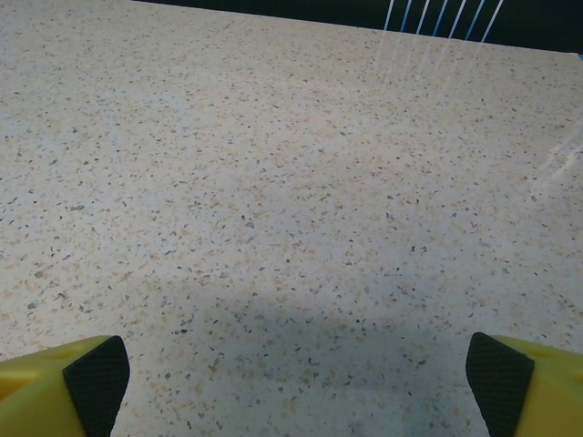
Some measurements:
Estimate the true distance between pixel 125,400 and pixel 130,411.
0.6 cm.
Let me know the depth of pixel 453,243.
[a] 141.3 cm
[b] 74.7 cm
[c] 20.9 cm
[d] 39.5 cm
[c]
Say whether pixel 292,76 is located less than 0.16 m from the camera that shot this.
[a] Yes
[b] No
[b]
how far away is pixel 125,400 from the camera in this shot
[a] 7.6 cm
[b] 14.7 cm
[b]
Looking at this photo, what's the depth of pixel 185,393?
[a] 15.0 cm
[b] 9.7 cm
[a]
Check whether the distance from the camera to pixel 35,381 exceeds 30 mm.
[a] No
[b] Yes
[b]
